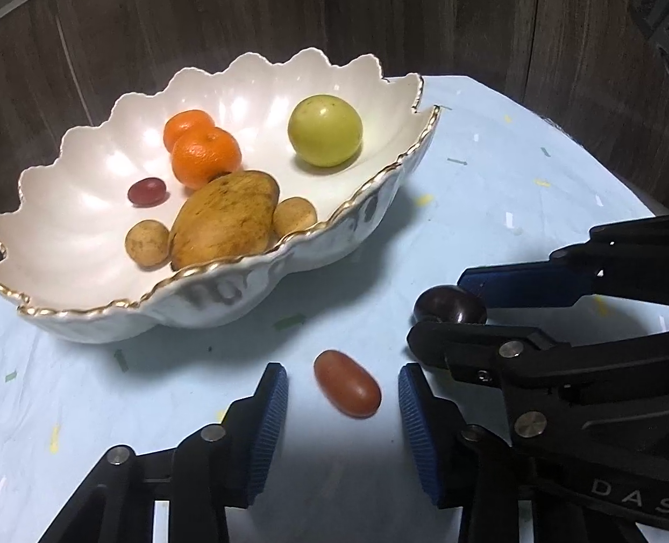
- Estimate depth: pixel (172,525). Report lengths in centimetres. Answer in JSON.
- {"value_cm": 4}
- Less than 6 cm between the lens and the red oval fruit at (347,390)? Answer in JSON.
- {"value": false}
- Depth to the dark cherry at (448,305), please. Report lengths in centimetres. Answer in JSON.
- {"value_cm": 12}
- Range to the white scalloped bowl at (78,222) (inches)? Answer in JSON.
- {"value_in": 7}
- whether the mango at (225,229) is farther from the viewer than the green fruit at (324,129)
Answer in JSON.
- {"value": false}
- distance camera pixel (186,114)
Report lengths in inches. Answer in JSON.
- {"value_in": 9}
